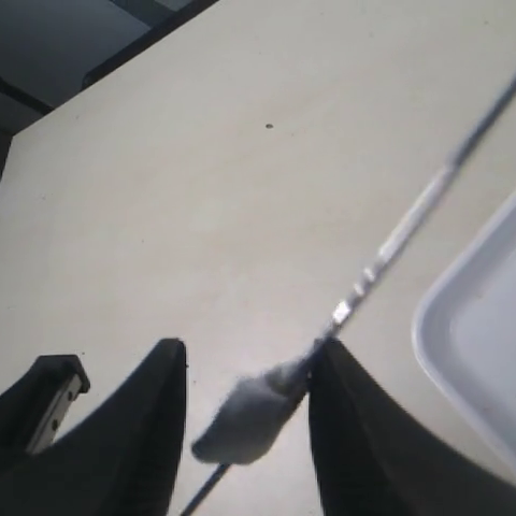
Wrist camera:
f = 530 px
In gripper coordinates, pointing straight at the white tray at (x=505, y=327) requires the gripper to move down.
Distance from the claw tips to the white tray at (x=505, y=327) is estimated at 187 millimetres.
